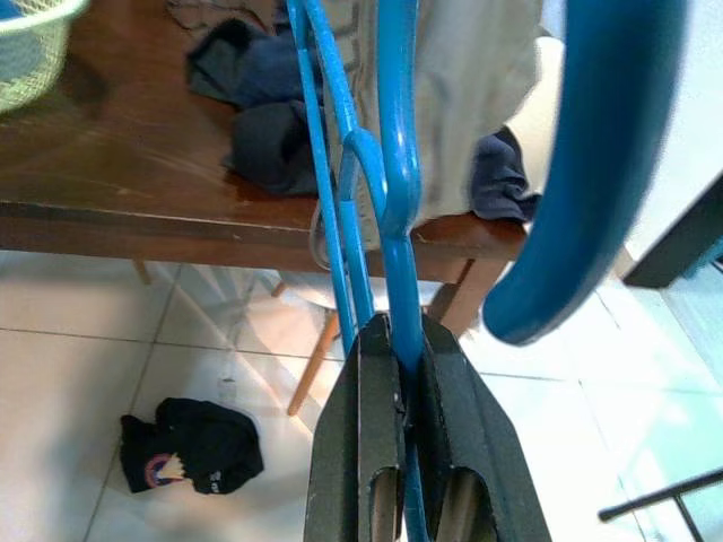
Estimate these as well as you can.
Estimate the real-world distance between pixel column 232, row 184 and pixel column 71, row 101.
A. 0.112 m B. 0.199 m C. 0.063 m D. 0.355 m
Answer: B
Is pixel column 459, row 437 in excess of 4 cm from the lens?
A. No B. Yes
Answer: B
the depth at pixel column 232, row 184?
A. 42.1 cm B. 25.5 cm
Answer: A
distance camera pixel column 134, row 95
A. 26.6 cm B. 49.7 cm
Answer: B
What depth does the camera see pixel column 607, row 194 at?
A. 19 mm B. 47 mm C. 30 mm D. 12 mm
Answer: B
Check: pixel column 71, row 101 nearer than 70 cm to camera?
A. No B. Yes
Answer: B
